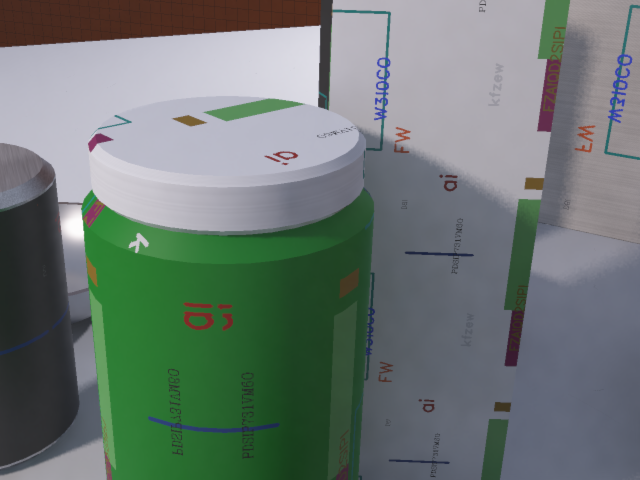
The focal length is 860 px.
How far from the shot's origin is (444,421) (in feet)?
1.018

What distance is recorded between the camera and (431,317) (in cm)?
29.3

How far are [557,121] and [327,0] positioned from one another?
0.186m

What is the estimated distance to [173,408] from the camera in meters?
0.220

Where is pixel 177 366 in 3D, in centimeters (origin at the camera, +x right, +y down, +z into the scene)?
(-3.6, 3.2, 21.4)

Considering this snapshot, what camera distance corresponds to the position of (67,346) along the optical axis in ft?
1.097

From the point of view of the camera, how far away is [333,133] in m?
0.229

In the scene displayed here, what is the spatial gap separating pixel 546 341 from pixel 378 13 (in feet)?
0.749

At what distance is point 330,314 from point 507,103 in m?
0.091

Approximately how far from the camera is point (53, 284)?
0.316 meters

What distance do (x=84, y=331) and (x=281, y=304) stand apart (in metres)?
0.237

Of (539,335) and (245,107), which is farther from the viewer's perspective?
(539,335)

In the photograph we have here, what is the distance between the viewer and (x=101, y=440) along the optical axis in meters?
0.343

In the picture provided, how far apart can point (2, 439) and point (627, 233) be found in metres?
0.385

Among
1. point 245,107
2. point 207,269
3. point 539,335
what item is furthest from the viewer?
point 539,335

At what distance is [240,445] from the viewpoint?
0.732 ft

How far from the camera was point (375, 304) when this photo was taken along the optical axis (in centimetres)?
29.1

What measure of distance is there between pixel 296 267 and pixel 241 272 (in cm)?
1.4

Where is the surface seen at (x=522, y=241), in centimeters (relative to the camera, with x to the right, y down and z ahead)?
(6.6, 0.0, 28.0)

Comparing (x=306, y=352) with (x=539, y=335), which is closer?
(x=306, y=352)

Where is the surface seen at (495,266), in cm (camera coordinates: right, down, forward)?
(5.8, 0.9, 28.4)

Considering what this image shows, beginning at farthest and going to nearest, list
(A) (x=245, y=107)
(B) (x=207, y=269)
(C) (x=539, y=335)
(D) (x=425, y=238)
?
1. (C) (x=539, y=335)
2. (D) (x=425, y=238)
3. (A) (x=245, y=107)
4. (B) (x=207, y=269)
